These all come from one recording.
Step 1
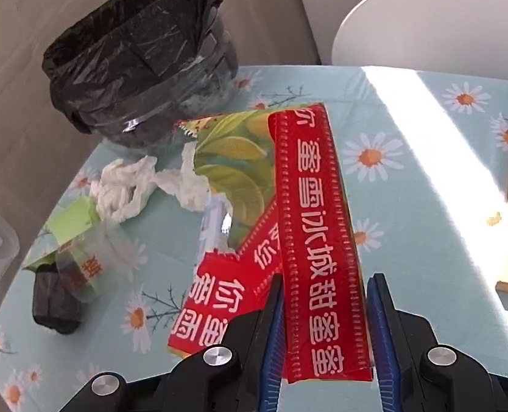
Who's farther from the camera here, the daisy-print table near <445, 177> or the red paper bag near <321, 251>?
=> daisy-print table
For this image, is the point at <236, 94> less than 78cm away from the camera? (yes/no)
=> yes
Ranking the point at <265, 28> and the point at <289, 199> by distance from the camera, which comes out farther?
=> point at <265, 28>
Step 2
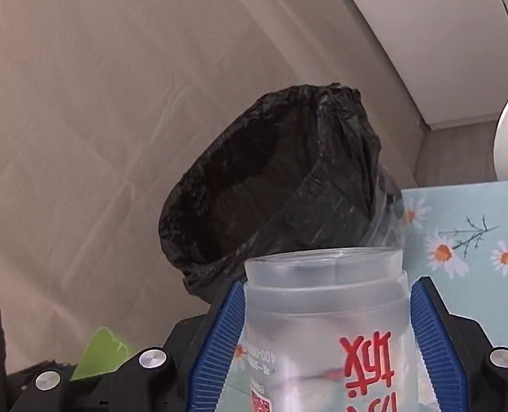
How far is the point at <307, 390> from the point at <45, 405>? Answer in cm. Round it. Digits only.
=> 7
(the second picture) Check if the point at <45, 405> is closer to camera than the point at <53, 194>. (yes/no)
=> yes
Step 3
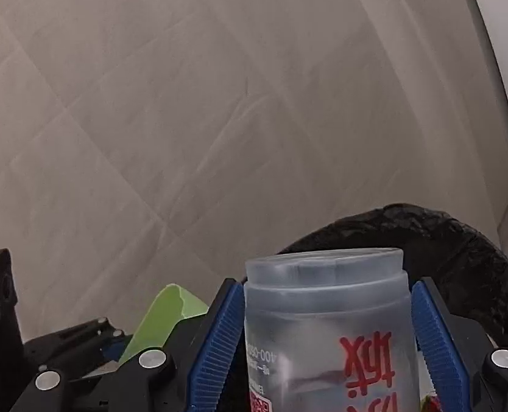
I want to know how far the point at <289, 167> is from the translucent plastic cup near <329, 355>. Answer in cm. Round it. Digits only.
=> 50
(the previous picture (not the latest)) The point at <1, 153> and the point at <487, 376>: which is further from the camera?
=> point at <1, 153>
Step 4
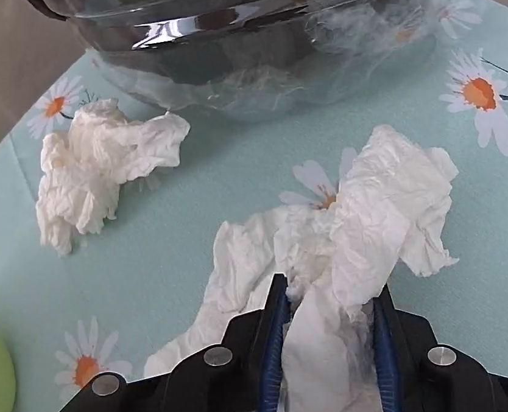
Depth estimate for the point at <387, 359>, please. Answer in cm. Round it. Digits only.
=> 8
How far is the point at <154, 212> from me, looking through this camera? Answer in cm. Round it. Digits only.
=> 19
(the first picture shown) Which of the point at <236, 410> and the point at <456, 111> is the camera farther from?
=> point at <456, 111>
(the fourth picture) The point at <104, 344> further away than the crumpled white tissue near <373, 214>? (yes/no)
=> yes
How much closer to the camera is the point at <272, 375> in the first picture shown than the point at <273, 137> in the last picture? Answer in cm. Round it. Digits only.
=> 10
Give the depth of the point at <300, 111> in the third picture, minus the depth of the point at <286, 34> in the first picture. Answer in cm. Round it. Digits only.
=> -79
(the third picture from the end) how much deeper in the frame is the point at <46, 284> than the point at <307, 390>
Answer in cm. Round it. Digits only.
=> 45
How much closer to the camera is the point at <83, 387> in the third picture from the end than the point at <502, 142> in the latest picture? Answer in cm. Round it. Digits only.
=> 7
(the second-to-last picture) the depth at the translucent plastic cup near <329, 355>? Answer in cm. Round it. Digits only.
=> 10
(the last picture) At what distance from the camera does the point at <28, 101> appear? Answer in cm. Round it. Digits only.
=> 46
